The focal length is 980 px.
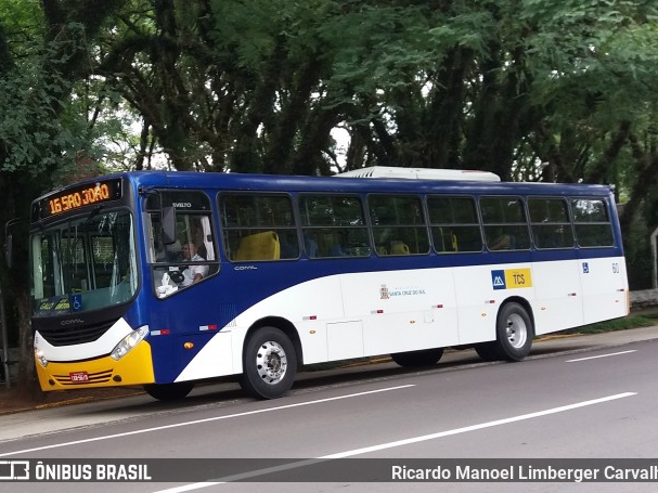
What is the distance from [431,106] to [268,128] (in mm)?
4592

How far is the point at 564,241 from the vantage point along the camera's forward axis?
20.0 metres

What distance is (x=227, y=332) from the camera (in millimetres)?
14054

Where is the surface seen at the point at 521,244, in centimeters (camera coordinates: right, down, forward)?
(377, -4, 1914)

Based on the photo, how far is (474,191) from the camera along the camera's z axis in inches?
722

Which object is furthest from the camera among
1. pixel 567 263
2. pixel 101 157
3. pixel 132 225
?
pixel 567 263

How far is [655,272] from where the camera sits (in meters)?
34.3

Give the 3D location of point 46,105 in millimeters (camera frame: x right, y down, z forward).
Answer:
(-4594, -2288, 15929)

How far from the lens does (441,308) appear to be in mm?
17350

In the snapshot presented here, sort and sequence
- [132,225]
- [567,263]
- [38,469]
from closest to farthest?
[38,469], [132,225], [567,263]

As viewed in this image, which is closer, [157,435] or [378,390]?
[157,435]

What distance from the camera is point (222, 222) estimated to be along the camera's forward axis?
46.8ft

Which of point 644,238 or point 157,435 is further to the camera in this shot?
point 644,238

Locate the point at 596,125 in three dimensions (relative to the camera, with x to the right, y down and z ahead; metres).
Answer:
(5.07, -2.30, 18.52)

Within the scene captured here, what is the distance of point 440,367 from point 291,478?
427 inches

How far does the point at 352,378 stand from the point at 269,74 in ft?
21.5

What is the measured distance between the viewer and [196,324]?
538 inches

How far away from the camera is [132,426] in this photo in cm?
1251

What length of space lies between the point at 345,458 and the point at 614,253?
13.8m

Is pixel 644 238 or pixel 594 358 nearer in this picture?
pixel 594 358

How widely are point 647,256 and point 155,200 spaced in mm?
26731

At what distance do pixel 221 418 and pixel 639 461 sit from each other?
5799 millimetres

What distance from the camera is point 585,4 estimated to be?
48.1 ft
